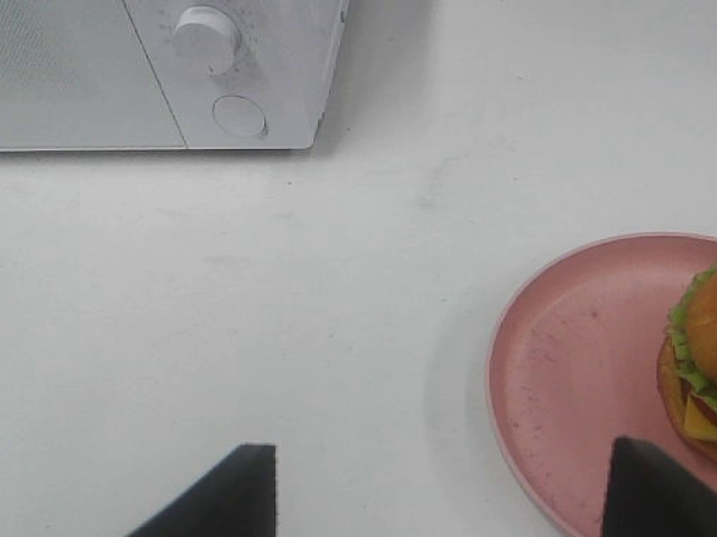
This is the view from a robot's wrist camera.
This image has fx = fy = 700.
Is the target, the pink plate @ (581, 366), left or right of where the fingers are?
Right.

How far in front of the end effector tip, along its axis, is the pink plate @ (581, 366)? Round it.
10 inches.

